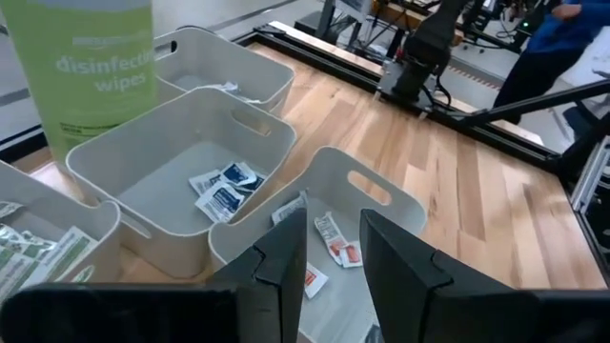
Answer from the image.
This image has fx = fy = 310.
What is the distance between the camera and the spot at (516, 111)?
604 mm.
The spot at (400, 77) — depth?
671 mm.
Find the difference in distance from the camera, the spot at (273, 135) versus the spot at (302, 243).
295 mm.
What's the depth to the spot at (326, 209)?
391 mm.
